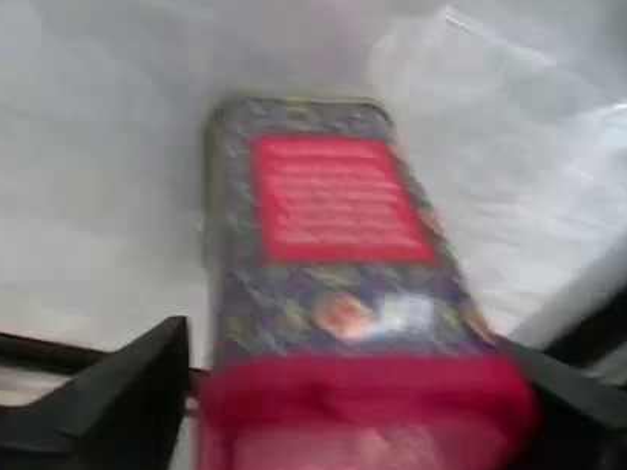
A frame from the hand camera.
**Less than 20 cm from the camera: is that where the red-topped spice tin at (342, 294) is?
1: No
2: Yes**
2

**If you stretched a string from the point at (295, 97) straight to the red-topped spice tin at (342, 294), how long would it be?
1: 6.4 cm
2: 3.8 cm**
1

**Under 10 cm from the camera, the point at (613, 146)?
1: Yes
2: No**
2

**Where along the depth axis is the point at (348, 400), counting from the camera?
1: 3.8 cm
2: 6.2 cm**
2

**The point at (365, 404) is less than 3 cm from camera, true?
1: No
2: Yes**
1

**How far does the camera sit from the point at (295, 97)?
1: 54.1 cm
2: 25.6 cm
3: 12.2 cm
4: 114.0 cm**
3

**What's the range from the camera to the point at (434, 35)?
1: 6.3 cm
2: 22.4 cm
3: 42.3 cm
4: 11.8 cm**
4

